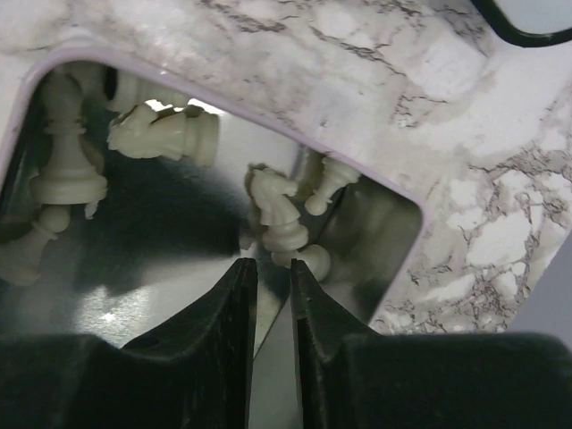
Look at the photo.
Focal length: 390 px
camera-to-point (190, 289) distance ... 15.5 centimeters
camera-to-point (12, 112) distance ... 10.9 centimeters
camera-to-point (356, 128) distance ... 16.0 centimeters
